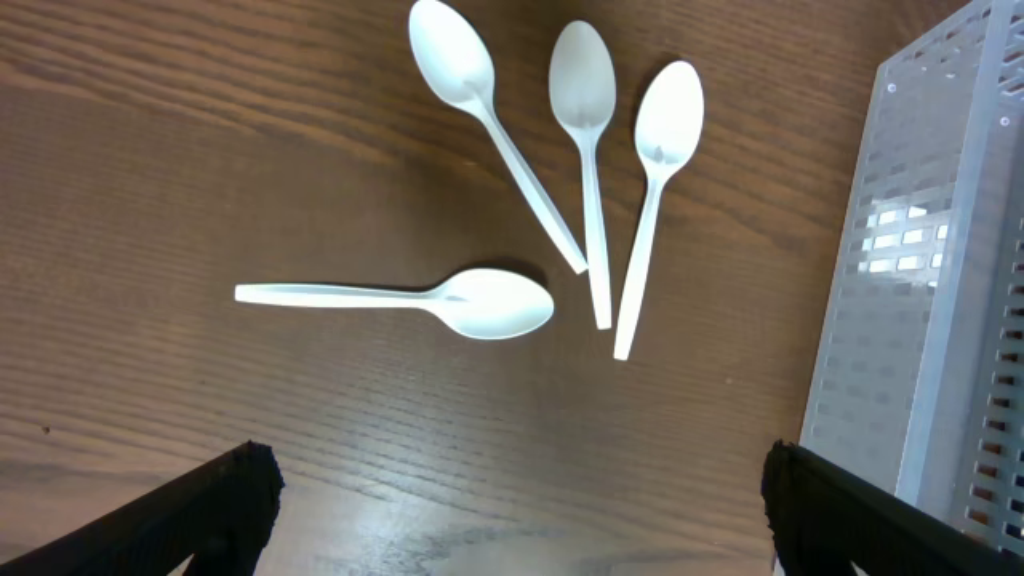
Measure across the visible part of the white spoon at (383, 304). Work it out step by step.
Actual size: about 15.0 cm
Opposite edges: (272, 304), (552, 304)
Size in the image = 552 - 272 = 280 px
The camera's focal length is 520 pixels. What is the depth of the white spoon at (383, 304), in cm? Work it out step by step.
Distance = focal length * actual size / size in the image = 520 * 15.0 / 280 = 27.9 cm
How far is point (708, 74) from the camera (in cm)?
30.5
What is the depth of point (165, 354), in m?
0.27
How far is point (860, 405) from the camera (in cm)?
26.0
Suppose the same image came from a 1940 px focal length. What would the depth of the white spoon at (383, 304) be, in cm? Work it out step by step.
Distance = focal length * actual size / size in the image = 1940 * 15.0 / 280 = 103.9 cm
